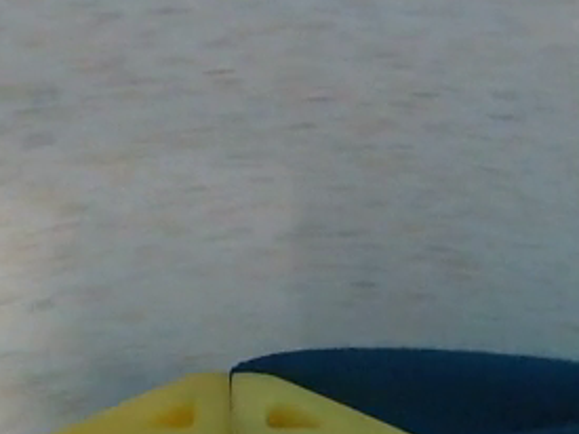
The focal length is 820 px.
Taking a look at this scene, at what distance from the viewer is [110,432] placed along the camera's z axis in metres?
0.08

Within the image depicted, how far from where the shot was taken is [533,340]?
28.5cm

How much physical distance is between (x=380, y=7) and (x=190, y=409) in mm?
209

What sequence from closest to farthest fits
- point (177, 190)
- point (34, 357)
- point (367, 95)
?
point (34, 357)
point (177, 190)
point (367, 95)

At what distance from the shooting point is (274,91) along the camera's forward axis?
24.0cm

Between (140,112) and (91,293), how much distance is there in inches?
1.93

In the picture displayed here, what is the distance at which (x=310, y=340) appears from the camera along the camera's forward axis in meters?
0.23

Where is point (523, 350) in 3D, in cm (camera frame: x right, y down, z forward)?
(7.5, 4.3, 28.1)

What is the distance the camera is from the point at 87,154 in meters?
0.20

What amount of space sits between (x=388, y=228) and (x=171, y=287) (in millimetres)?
76

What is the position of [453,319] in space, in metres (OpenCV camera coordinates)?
(0.050, 0.031, 0.266)

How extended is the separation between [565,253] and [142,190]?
0.16 metres

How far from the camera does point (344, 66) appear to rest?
0.841ft

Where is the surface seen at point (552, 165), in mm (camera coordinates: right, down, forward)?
(94, -19, 304)

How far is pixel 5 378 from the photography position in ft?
0.61

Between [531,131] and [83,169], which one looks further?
[531,131]

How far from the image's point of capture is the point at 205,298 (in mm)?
218

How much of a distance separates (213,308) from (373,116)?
83 mm

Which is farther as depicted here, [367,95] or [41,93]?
[367,95]

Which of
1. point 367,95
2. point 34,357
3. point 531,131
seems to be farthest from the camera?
point 531,131

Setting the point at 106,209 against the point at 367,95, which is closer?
the point at 106,209

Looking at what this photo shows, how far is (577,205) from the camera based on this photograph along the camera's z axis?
0.31 meters

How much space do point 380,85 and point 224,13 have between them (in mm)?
59
